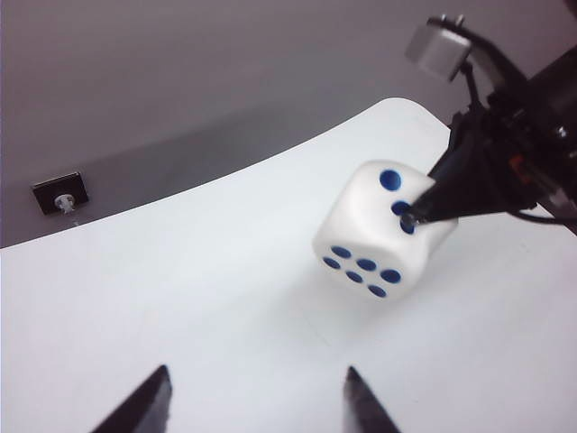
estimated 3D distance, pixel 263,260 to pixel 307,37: 61.3 cm
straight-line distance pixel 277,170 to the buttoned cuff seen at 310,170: Not in the image
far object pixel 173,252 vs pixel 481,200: Pixel 173,252
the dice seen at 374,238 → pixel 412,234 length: 2.7 cm
